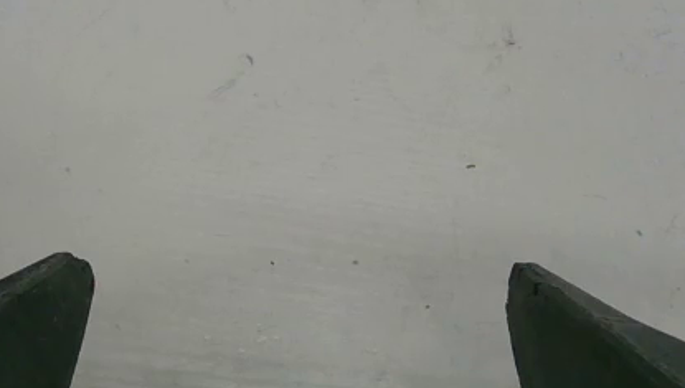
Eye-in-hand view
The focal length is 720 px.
Tell me how far into the scene the spot at pixel (85, 28) sits, measured from the camera.
A: 40.1 cm
B: 25.9 cm
Answer: B
Estimate the distance that separates the spot at pixel (459, 5) and the spot at pixel (525, 283).
A: 27.4 cm
B: 16.3 cm
Answer: B
What's the camera-distance offset of the spot at pixel (157, 335) beyond the spot at pixel (662, 335)?
A: 11.0 cm
B: 19.8 cm
C: 64.1 cm
D: 35.6 cm
Answer: A
